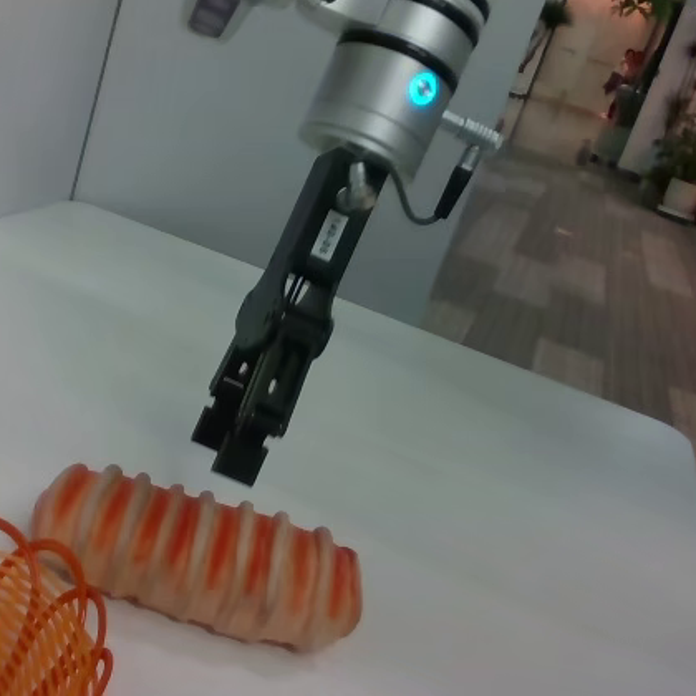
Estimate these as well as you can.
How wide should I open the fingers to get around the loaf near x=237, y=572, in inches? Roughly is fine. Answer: 2 in.
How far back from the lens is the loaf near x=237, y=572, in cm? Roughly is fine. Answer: 40 cm.
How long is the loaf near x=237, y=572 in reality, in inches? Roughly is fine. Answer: 5 in.
